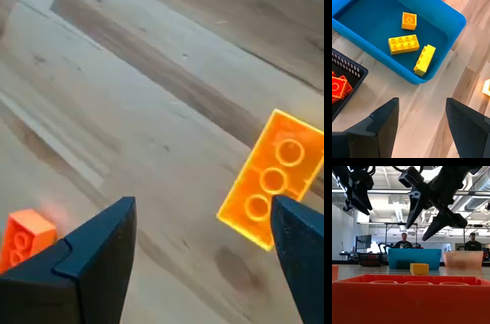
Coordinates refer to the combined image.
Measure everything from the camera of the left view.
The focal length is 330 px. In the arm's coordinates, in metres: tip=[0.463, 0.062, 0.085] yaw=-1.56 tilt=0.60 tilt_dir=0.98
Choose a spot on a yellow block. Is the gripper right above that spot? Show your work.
Yellow block: pixel (276, 178)
Where the gripper would land: (260, 187)
Gap right in the picture ≈ 0.007 m
Gap up in the picture ≈ 0.004 m
Picture right, in the arm's axes = (cos(yaw), sin(yaw)) = (cos(-1.56), sin(-1.56)) = (0.011, -1.000)
Picture up, in the arm's axes = (-sin(yaw), cos(yaw)) = (1.000, 0.011)
Move = gap right × picture right + gap up × picture up = 0.007 × (0.011, -1.000) + 0.004 × (1.000, 0.011) = (0.004, -0.007) m
New position = tip + move = (0.463, 0.062) + (0.004, -0.007) = (0.467, 0.055) m
Length of the move = √(0.004² + (-0.007)²) = 0.008 m
Lined up (within 0.02 m)? 0.008 < 0.02, so yes
